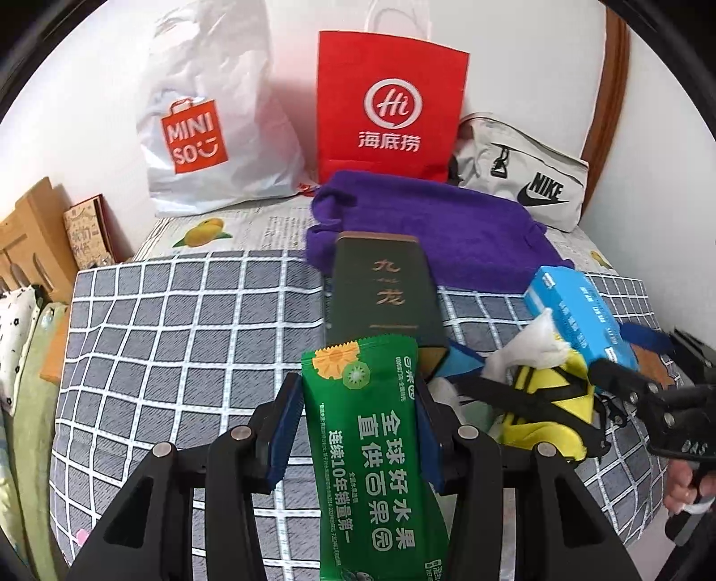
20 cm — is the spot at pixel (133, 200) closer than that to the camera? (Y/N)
N
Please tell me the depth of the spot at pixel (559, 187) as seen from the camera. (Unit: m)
0.390 m
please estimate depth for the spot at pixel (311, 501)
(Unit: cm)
14.7 cm
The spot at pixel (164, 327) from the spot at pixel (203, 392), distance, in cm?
8.8 cm
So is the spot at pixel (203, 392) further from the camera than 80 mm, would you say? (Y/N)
Y
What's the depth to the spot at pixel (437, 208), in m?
0.407 m
